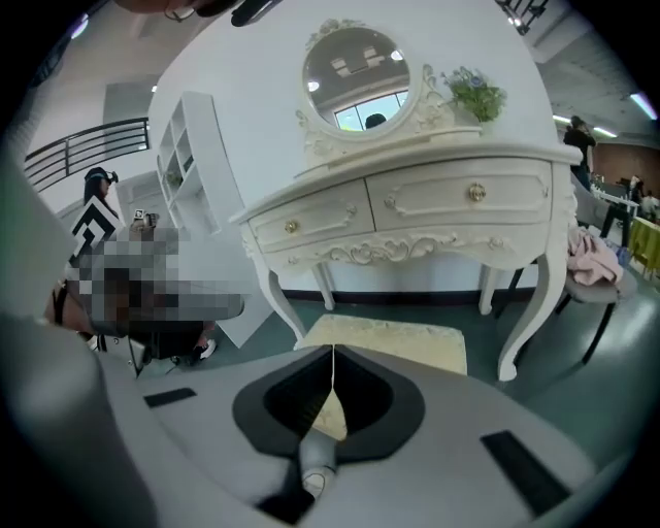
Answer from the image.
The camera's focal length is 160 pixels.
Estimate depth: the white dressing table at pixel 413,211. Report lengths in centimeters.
28.0 centimetres.
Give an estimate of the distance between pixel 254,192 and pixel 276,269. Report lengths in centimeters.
70.0 centimetres.
